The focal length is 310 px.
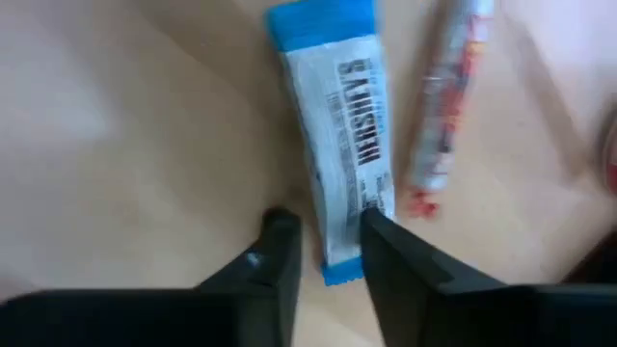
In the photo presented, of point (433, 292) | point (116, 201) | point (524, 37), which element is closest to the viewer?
point (433, 292)

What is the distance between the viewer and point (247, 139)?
97mm

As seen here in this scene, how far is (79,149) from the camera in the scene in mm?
85

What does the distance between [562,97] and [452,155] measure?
0.055m

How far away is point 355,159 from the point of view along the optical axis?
9.0cm

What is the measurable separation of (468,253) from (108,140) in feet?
0.470

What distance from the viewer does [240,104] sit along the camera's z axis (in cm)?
9.4

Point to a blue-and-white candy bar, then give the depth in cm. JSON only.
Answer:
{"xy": [337, 136], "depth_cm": 8.6}

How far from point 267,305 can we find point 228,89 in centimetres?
6.4

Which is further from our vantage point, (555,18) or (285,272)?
(555,18)

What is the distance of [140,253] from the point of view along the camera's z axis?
0.321 ft

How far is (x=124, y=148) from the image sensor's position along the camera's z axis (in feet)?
0.290

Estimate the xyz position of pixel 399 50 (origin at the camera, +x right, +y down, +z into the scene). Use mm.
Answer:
(31, -40, 103)

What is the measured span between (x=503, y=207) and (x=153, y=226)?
139 millimetres

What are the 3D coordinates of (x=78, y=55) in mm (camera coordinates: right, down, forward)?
(-58, -30, 79)

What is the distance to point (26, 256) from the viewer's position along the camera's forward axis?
8.9 cm

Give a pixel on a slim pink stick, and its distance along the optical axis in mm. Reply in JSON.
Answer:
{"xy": [448, 107], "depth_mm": 107}

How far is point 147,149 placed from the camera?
3.55 inches

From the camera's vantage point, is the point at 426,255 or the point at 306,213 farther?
the point at 306,213
